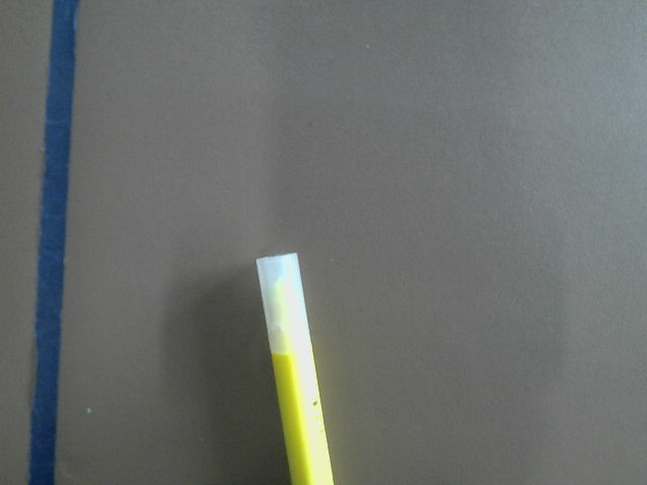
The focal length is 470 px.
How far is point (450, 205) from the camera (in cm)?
18.6
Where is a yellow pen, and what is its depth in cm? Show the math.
Location: (279, 275)
Edge pixels: (275, 374), (315, 368)
Size in the image = sqrt((315 - 275)^2 + (374 - 368)^2) = 40 px
Physical size: about 1.5 cm
Distance from the camera = focal length * physical size / size in the image = 470 * 1.5 / 40 = 17.6 cm
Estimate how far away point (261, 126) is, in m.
0.182
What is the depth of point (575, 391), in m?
0.190
